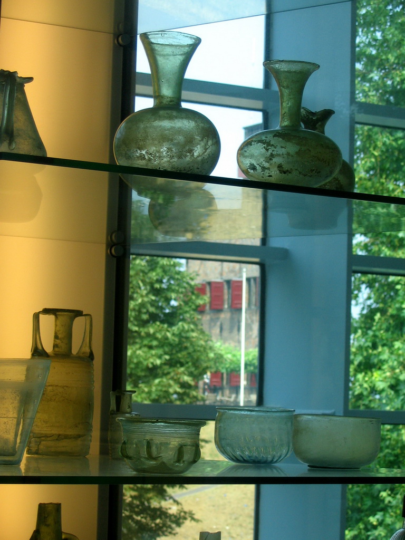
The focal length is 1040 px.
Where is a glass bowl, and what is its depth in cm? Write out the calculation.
Pixel: (160, 444)
Endpoints: (123, 442), (199, 446)
Size in the image = √((199 - 123)² + (446 - 442)²) = 76 px
Actual size ≈ 10.4 cm
Distance from the camera = focal length · actual size / size in the image = 1040 · 10.4 / 76 = 142.3 cm
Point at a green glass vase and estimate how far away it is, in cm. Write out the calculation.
Pixel: (167, 116)
Endpoints: (163, 187), (169, 31)
Size in the image = √((169 - 163)² + (187 - 31)²) = 156 px
Actual size ≈ 22.9 cm
Distance from the camera = focal length · actual size / size in the image = 1040 · 22.9 / 156 = 152.7 cm
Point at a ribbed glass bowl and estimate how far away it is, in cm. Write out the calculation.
Pixel: (253, 433)
Endpoints: (215, 432), (291, 435)
Size in the image = √((291 - 215)² + (435 - 432)²) = 76 px
Actual size ≈ 11.3 cm
Distance from the camera = focal length · actual size / size in the image = 1040 · 11.3 / 76 = 154.6 cm
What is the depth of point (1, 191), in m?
1.450
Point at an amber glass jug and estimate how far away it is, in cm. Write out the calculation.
Pixel: (64, 389)
Endpoints: (63, 455), (67, 309)
Size in the image = √((67 - 63)² + (455 - 309)²) = 146 px
Actual size ≈ 21.3 cm
Distance from the camera = focal length · actual size / size in the image = 1040 · 21.3 / 146 = 151.7 cm
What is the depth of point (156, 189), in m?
1.508
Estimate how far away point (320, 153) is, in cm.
156.9
